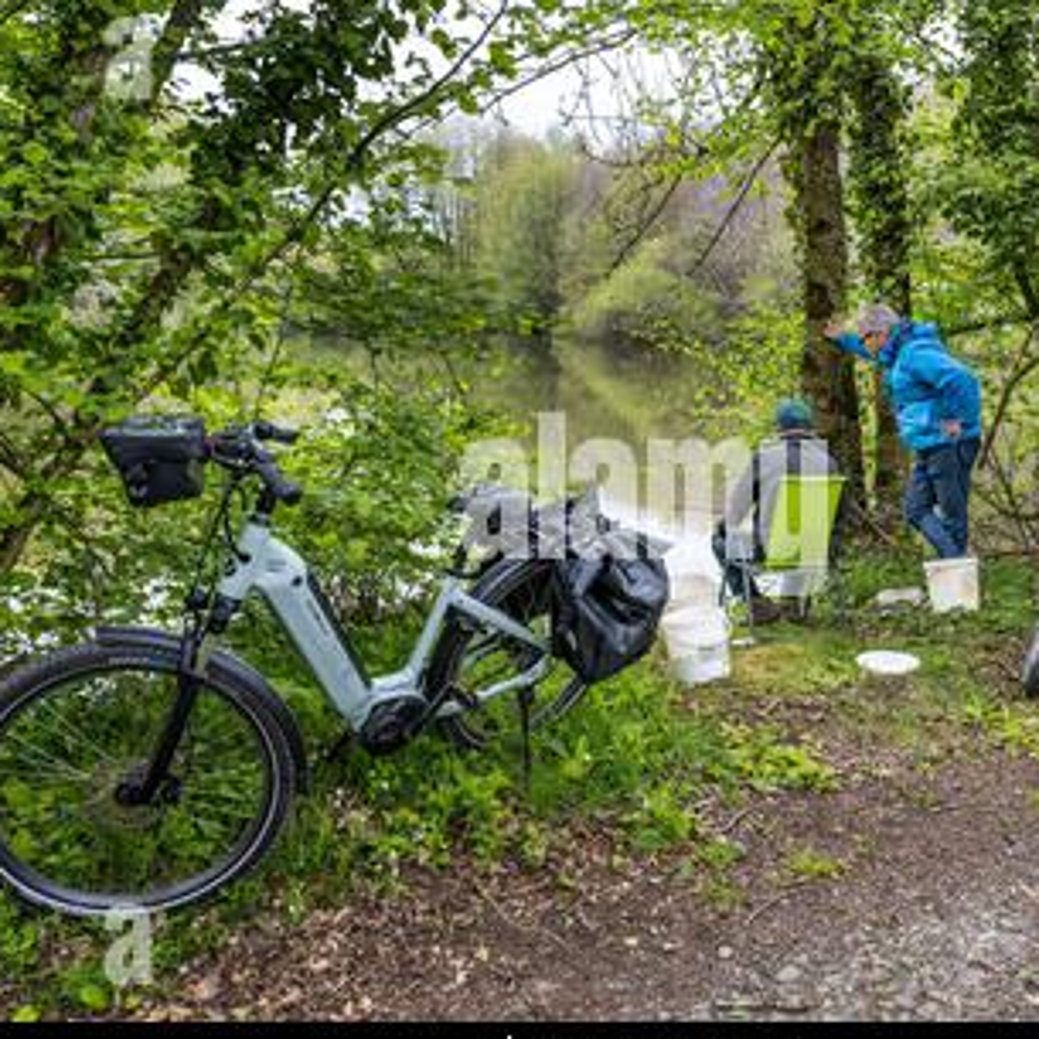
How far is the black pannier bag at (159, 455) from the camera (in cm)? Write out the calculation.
Edge pixels: (98, 440), (207, 440)
Actual size: about 29.2 cm
Size in pixels = 207 - 98 = 109 px
Focal length: about 1070 px
Distance from the camera = focal length * actual size / size in pixels = 1070 * 29.2 / 109 = 286.6 cm
